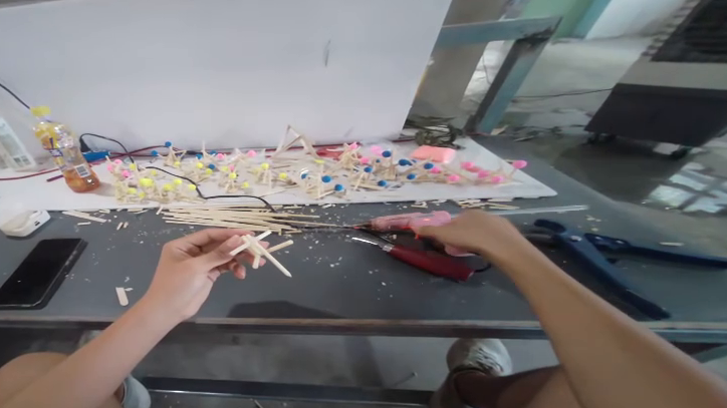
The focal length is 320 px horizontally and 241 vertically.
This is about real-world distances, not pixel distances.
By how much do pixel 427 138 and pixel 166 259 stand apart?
731 mm

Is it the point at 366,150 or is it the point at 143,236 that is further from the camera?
the point at 366,150

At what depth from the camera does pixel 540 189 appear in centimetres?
72.2

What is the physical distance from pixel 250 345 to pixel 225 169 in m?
0.789

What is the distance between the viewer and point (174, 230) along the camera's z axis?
1.540 ft

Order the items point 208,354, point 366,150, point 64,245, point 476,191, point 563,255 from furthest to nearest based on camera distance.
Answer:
point 208,354, point 366,150, point 476,191, point 563,255, point 64,245

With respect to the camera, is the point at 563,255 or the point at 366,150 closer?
the point at 563,255

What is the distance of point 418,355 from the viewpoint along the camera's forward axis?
3.729 feet

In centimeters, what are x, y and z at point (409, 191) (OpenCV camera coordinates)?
(7.2, -2.9, 67.6)

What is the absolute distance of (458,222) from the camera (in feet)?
1.546

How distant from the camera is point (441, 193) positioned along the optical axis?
68.4 centimetres

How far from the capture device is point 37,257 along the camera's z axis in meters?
0.339

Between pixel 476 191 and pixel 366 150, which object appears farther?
pixel 366 150

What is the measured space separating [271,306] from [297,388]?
53.3 centimetres

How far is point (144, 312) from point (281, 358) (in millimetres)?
896

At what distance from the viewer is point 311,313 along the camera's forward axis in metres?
0.383

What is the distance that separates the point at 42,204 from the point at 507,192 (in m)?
0.872

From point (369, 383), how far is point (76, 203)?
3.397 feet

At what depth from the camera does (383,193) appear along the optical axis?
0.661 meters

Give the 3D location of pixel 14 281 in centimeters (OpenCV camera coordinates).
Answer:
(-47.1, 14.2, 29.5)

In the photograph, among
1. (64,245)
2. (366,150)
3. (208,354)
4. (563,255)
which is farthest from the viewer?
(208,354)

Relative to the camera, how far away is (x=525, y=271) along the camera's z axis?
0.376 m

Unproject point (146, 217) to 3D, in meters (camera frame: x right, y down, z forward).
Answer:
(-0.376, 0.026, 0.492)
